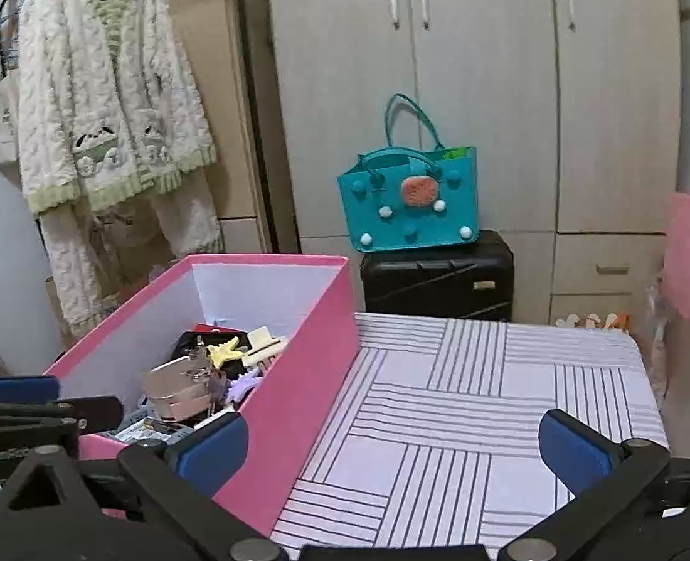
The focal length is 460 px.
* **sensor-to-tablecloth @ x=493, y=410 distance:** 406 mm
* **distance from camera to pixel x=302, y=277:** 504 mm
* **distance camera to the box @ x=298, y=379:** 363 mm
* **greater camera distance (pixel x=335, y=285, the black suitcase @ x=440, y=275):** The black suitcase @ x=440, y=275
* **front-most of pixel x=241, y=209, pixel x=643, y=301:** Pixel x=643, y=301
* **sensor-to-teal bag @ x=411, y=203 distance:** 1012 mm
* **pixel x=373, y=417 distance from viewpoint:** 420 mm
* **farther from viewpoint pixel x=421, y=347 vs pixel x=25, y=292:** Pixel x=25, y=292
